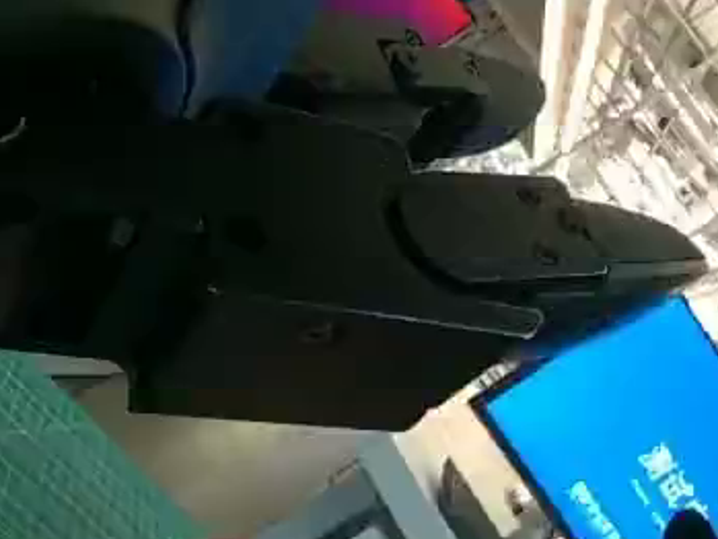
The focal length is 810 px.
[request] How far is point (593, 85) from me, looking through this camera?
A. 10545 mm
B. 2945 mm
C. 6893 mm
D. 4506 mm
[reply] D
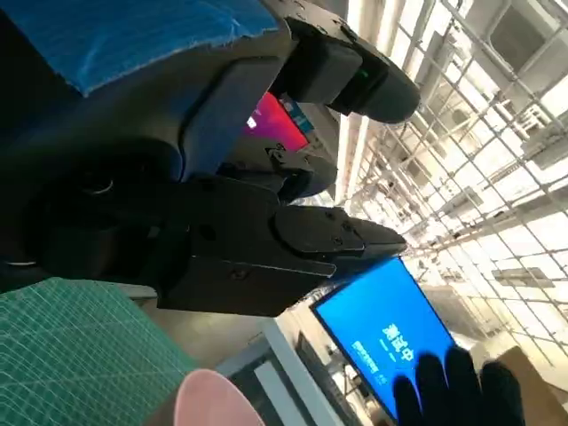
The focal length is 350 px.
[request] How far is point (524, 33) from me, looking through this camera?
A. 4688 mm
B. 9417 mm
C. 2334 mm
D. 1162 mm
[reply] C
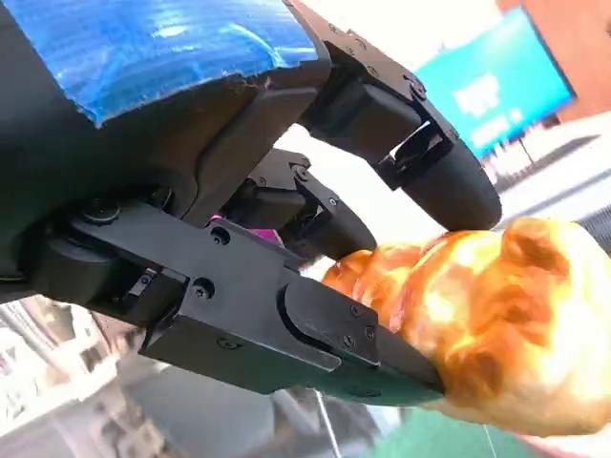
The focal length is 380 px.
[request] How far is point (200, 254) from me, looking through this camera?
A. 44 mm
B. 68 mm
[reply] B
